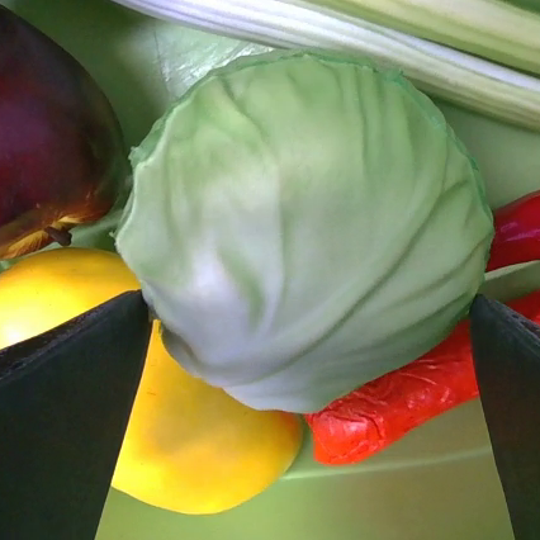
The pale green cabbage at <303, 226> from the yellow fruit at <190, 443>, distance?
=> around 9.5cm
